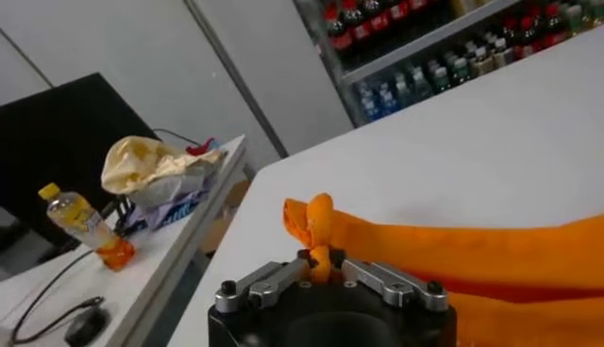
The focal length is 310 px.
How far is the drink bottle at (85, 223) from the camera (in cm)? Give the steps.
Actual span ≈ 7.0 cm
Endpoints: (74, 237), (97, 211)
Span in the image = √((97 - 74)² + (237 - 211)²) = 35 px
Depth = focal length · actual span / span in the image = 310 · 7.0 / 35 = 62.0 cm
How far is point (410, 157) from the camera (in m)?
0.46
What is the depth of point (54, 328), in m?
0.62
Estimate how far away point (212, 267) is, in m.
0.50
